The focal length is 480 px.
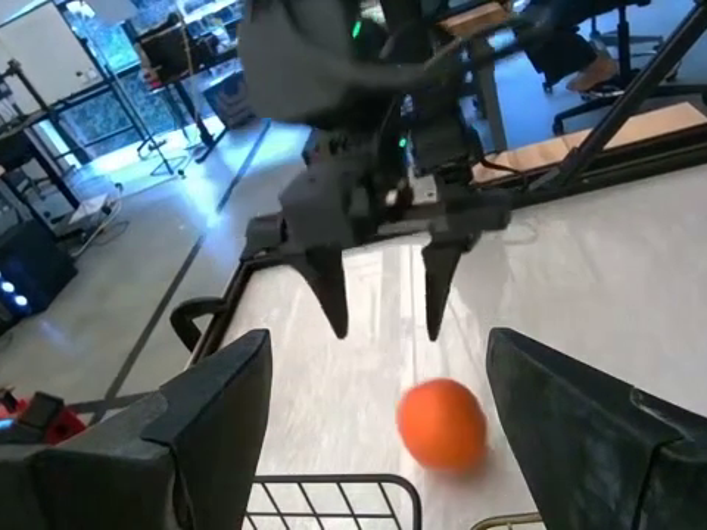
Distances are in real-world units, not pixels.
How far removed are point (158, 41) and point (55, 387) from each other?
2.960 metres

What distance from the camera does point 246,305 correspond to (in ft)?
2.429

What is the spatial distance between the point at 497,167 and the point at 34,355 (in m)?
2.927

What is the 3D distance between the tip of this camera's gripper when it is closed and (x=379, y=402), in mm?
414

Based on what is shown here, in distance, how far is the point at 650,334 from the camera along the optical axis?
45.6cm

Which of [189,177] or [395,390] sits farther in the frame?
[189,177]

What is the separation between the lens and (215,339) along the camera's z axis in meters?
0.687

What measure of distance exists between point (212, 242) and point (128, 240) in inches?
38.73

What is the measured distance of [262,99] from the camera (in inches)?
9.56

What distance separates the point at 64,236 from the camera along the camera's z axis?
396.0cm

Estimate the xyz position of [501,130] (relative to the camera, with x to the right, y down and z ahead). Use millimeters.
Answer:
(727, -666, 2384)

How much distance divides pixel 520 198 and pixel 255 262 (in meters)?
0.435

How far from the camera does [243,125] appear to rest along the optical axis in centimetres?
495.1

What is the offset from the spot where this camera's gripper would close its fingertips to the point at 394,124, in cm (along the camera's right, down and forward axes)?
(1.8, -10.5, 18.0)

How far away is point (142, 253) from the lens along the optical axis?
130.73 inches

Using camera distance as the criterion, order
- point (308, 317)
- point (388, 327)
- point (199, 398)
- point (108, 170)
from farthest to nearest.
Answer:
point (108, 170), point (308, 317), point (388, 327), point (199, 398)

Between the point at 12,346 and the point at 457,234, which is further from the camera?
the point at 12,346

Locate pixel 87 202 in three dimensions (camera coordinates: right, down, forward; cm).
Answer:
(-253.8, -59.8, 442.8)

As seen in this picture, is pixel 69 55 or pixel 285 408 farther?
pixel 69 55

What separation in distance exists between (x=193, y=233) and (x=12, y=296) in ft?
4.138

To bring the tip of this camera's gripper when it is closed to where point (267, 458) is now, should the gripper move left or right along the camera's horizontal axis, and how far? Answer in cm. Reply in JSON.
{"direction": "left", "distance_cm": 9.7}

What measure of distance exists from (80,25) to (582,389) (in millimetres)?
5279

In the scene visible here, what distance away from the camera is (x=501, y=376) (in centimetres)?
9.9

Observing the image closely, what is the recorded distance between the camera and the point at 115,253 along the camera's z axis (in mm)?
3499

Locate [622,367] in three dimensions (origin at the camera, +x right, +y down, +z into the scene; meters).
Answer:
(0.244, 0.093, 0.440)

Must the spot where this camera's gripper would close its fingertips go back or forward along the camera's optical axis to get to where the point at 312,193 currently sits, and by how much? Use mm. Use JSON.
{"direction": "forward", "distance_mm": 159}

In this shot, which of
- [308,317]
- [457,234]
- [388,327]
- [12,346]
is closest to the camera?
[457,234]
